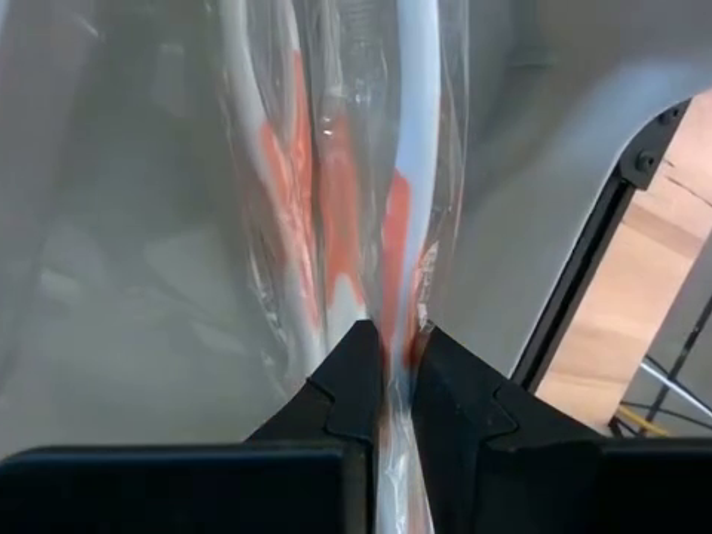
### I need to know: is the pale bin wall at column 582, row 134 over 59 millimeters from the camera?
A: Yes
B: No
A

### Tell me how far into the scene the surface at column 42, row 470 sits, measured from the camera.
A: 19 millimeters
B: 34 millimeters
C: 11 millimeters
B

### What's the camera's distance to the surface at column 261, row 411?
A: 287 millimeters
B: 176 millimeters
B

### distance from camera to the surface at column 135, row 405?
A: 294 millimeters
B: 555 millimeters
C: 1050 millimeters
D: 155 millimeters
D

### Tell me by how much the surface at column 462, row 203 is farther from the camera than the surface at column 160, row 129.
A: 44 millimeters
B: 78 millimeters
A

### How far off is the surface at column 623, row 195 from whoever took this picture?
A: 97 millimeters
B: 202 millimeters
B

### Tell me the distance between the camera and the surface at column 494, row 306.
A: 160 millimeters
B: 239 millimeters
A

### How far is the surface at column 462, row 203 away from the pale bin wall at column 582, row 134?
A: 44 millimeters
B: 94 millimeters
A

